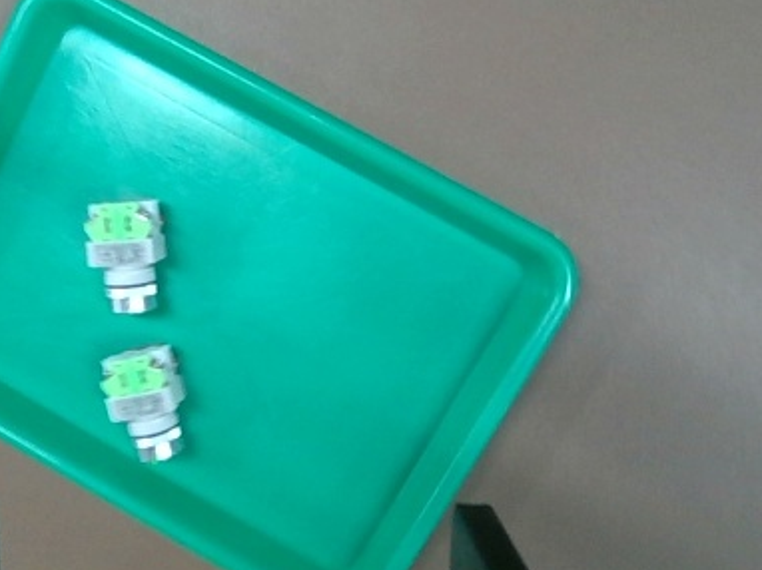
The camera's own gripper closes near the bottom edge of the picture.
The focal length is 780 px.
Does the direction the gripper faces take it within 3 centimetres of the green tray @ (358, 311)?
No.

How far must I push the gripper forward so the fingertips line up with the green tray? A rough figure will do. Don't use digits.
Twenty-eight centimetres.

